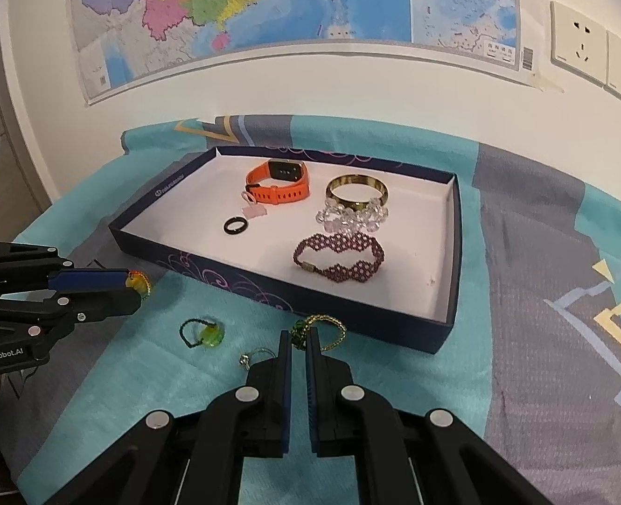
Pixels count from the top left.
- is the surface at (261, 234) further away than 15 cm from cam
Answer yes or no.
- Yes
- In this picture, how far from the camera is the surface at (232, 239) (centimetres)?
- 24.5 cm
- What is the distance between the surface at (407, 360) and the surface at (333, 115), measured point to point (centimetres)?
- 33.1 cm
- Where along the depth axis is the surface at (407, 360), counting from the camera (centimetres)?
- 15.2 cm
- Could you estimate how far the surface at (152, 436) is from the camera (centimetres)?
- 5.4 cm
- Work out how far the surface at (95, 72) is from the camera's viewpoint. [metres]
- 0.446 m
